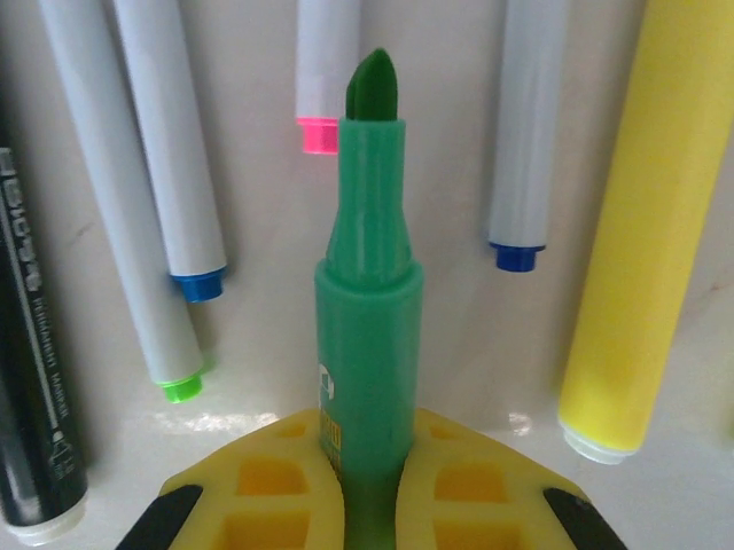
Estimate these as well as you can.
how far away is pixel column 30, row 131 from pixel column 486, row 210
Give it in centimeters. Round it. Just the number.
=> 8
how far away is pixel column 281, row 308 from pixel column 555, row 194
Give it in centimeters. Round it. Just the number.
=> 6
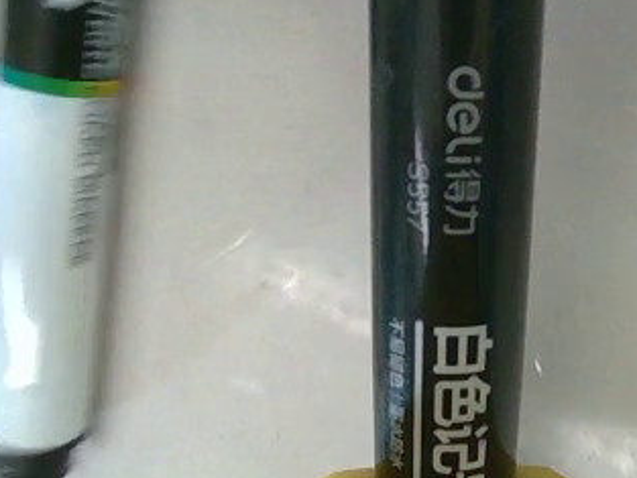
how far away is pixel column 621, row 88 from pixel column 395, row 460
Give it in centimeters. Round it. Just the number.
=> 5
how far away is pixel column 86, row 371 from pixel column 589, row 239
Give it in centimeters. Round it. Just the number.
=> 8
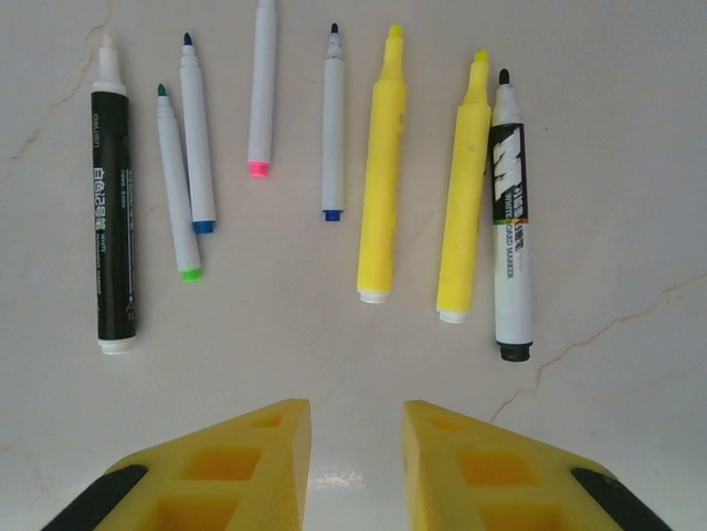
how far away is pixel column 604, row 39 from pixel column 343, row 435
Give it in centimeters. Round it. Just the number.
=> 23
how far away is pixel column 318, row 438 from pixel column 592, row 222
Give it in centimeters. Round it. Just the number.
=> 17
